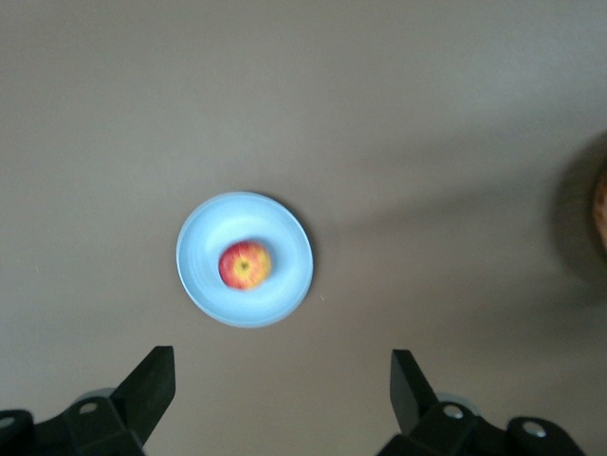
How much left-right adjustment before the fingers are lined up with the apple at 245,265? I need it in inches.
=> Close to 3 in left.
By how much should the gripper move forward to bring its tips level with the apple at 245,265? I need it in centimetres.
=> 33 cm.
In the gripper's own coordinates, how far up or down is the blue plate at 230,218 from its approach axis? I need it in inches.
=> Move 2 in up.
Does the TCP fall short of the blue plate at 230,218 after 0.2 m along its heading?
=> yes
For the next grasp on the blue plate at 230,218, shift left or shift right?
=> Left, I think.
